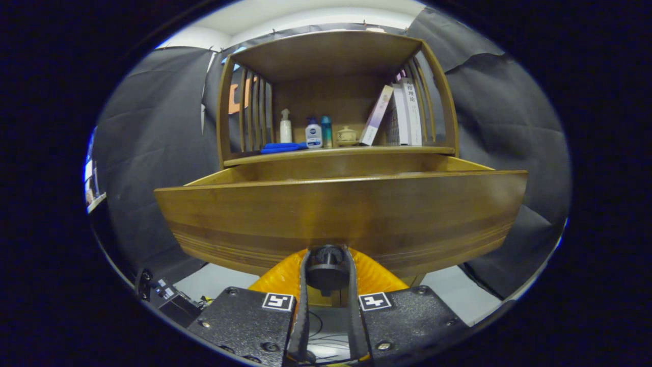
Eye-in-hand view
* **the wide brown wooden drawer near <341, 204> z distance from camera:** 0.130 metres
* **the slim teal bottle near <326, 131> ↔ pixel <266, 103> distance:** 0.311 metres
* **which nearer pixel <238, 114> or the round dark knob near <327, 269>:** the round dark knob near <327, 269>
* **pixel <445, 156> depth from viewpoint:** 0.280 metres
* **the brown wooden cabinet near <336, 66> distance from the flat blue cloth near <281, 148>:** 0.430 metres
